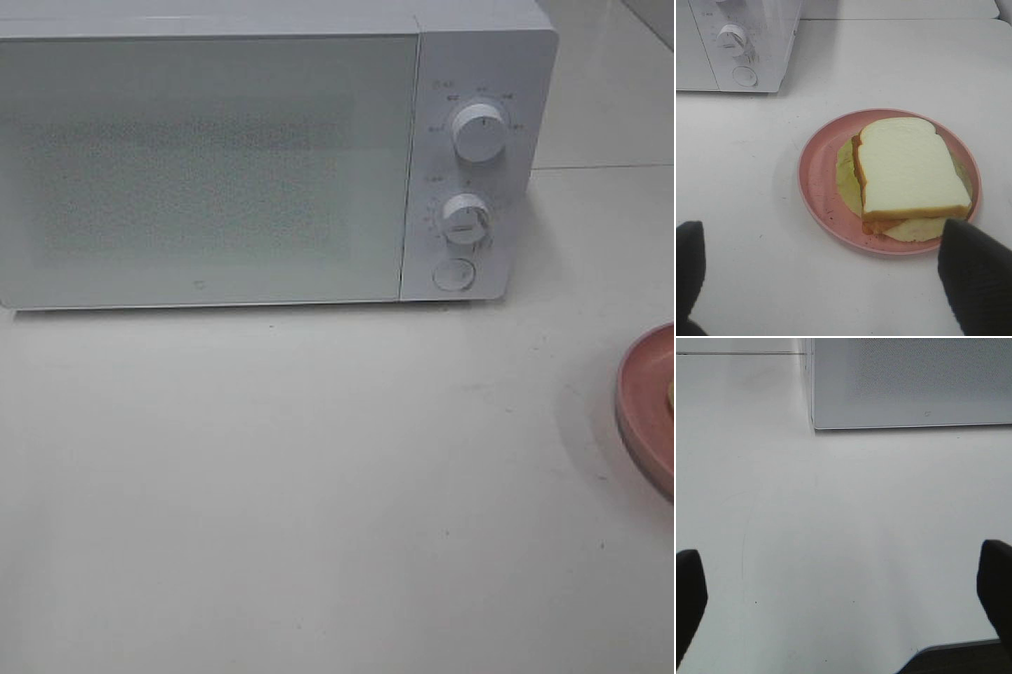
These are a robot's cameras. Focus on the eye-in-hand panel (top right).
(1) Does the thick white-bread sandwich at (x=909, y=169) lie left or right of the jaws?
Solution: right
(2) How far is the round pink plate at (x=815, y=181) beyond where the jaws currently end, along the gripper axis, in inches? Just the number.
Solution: 11.5
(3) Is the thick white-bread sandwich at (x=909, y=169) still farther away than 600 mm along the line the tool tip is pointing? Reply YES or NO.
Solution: NO
